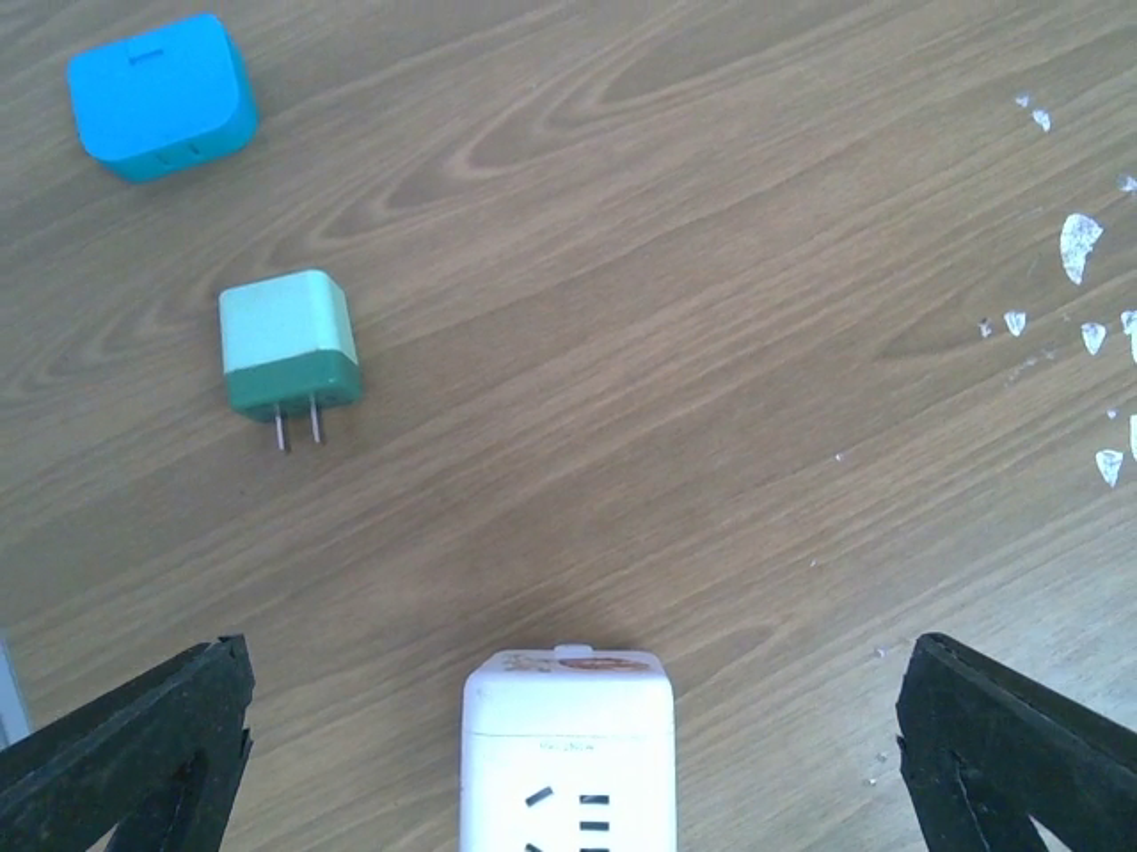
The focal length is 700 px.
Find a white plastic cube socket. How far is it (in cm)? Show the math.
Location: (569, 755)
Edges: (461, 748), (674, 748)
Size in pixels = 674 - 461 = 213 px
Real size ~ 5.6 cm
Distance from the camera = focal length * real size / size in pixels = 700 * 5.6 / 213 = 18.4 cm
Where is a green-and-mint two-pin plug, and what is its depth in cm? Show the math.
Location: (288, 348)
Edges: (225, 374), (355, 347)
Size in pixels = sqrt((355 - 225)**2 + (374 - 347)**2) = 133 px
Real size ~ 4.4 cm
Distance from the camera = focal length * real size / size in pixels = 700 * 4.4 / 133 = 23.2 cm
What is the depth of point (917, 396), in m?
0.248
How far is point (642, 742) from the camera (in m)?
0.177
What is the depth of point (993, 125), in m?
0.266
